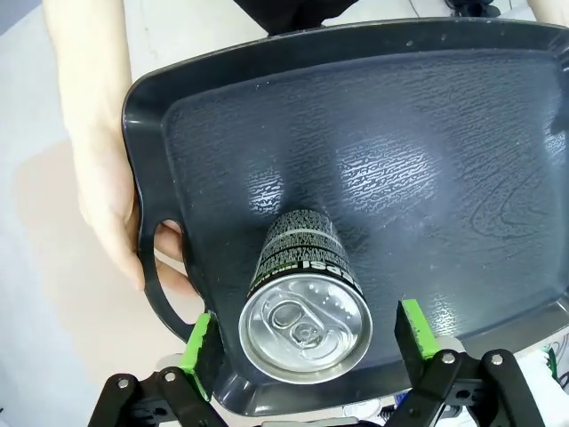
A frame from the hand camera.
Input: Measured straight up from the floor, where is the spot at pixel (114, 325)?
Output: 0.0cm
